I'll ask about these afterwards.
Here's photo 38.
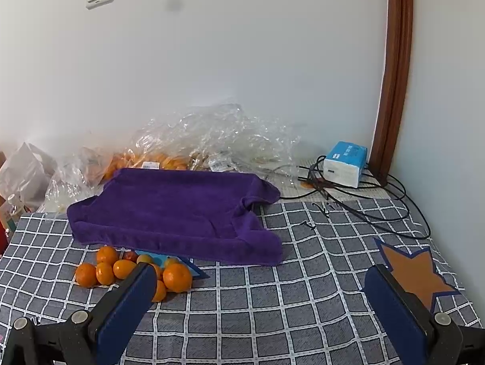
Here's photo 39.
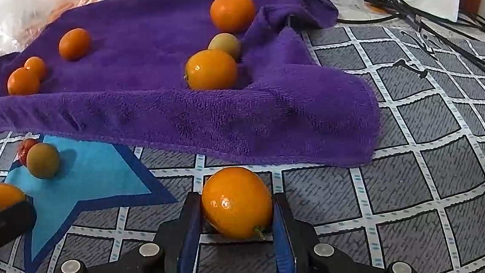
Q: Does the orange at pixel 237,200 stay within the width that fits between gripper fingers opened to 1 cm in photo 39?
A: no
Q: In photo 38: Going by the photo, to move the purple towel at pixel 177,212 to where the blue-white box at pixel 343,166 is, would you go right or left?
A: right
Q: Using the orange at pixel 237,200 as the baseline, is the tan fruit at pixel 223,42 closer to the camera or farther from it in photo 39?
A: farther
